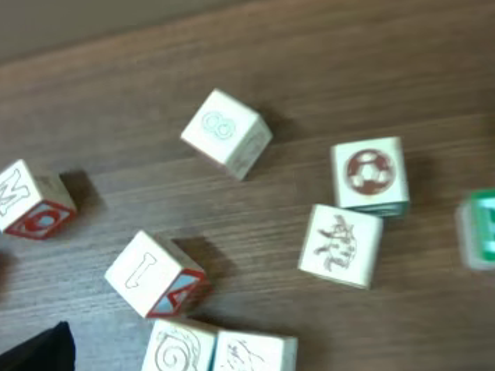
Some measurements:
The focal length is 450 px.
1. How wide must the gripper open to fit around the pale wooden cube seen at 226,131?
~4.0 cm
